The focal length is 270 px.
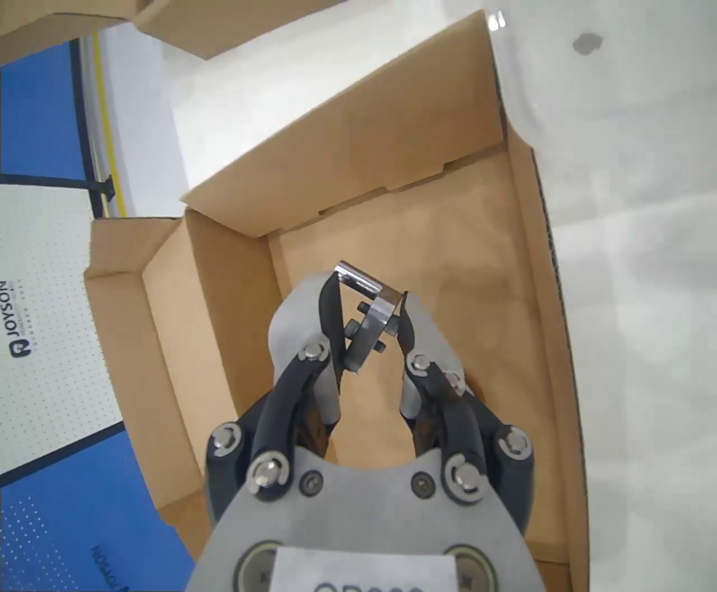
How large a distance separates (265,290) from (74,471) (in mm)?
1841

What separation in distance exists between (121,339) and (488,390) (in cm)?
40.5

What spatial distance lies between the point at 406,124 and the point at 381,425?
213mm

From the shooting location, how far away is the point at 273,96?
0.210 metres

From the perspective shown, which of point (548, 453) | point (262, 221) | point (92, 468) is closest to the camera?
point (548, 453)

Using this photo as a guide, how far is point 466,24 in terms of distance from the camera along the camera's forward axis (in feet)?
0.292

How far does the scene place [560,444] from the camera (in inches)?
6.02

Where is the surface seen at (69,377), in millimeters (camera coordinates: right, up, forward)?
(-1480, -409, 1282)

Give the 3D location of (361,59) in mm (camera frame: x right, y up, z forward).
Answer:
(4, 161, 173)

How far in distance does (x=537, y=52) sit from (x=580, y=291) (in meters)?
0.130

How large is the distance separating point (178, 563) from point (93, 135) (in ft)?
8.786

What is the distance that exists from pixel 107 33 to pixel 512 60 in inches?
98.90

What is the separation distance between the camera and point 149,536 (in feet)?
4.476

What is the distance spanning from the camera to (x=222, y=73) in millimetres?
232

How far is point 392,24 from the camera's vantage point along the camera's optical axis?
0.160 meters

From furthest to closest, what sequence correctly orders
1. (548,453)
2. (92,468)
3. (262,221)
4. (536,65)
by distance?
(92,468), (262,221), (548,453), (536,65)

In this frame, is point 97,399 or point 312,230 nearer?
point 312,230

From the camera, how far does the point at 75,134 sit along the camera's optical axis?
1.533 meters

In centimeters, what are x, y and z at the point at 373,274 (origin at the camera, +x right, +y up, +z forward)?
(1.4, 1.8, 20.2)

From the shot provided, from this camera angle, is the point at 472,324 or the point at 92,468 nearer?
the point at 472,324

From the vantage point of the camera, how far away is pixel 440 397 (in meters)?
0.082

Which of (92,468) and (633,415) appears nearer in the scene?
(633,415)

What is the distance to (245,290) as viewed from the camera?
0.751 ft
